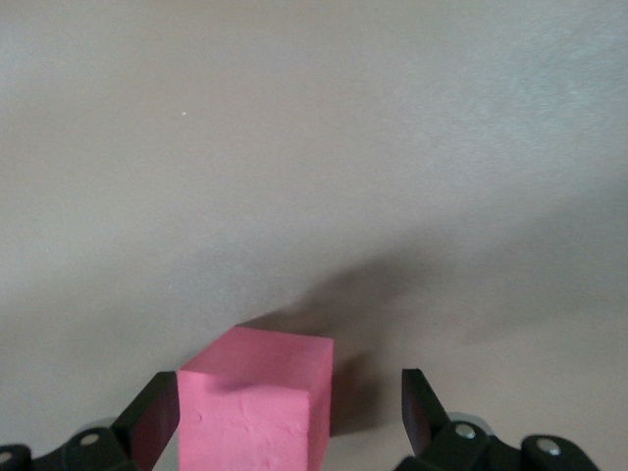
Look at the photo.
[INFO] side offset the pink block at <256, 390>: Left: 1.4 cm
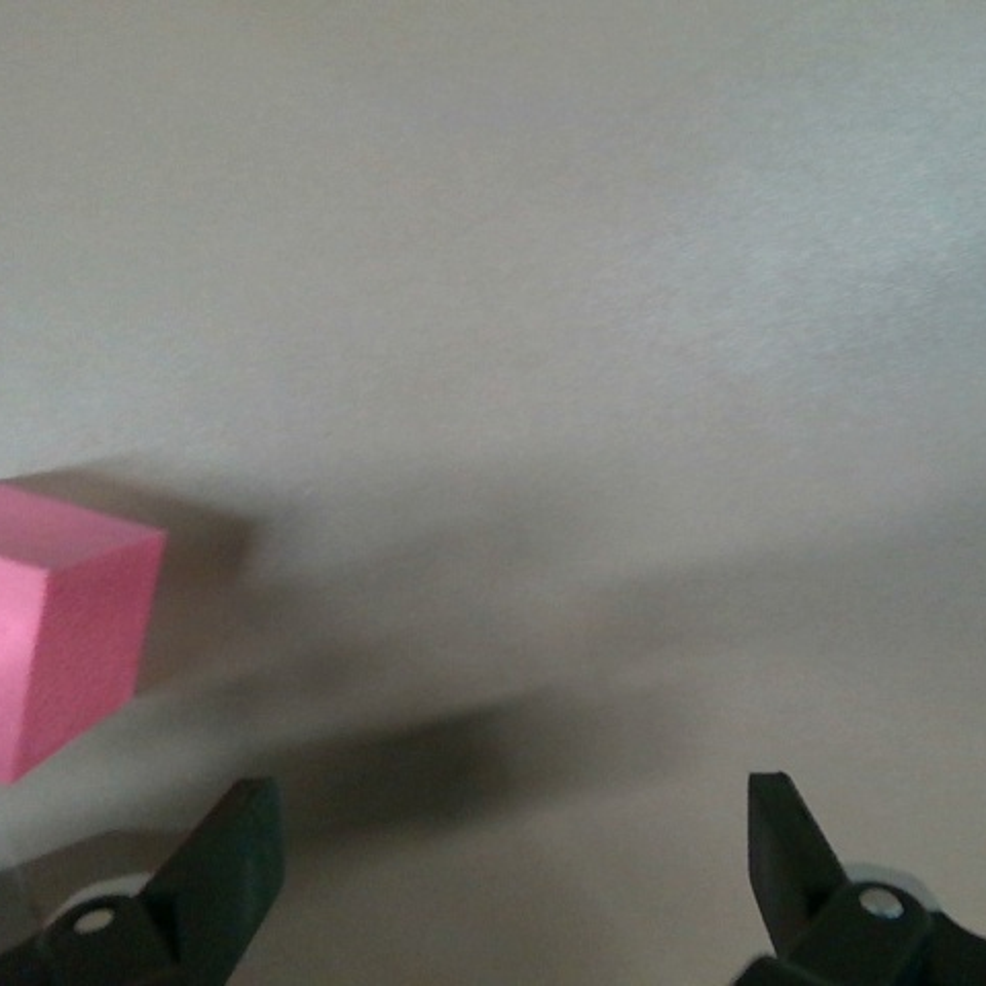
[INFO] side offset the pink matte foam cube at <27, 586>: Left: 12.5 cm
